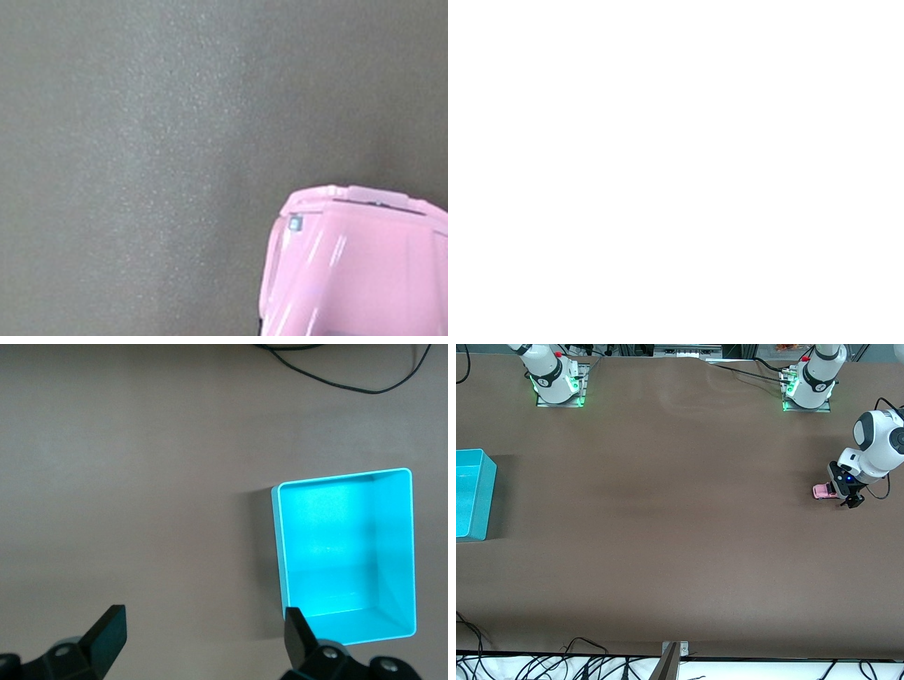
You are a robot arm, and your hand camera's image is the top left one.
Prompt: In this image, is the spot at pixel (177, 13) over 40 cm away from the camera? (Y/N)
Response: N

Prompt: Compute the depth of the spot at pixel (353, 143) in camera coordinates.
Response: approx. 16.9 cm

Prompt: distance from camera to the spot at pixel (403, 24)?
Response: approx. 16.9 cm

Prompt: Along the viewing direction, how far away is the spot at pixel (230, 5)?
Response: approx. 17.5 cm

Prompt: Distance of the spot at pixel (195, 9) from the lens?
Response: approx. 17.7 cm

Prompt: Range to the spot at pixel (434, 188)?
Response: approx. 16.6 cm

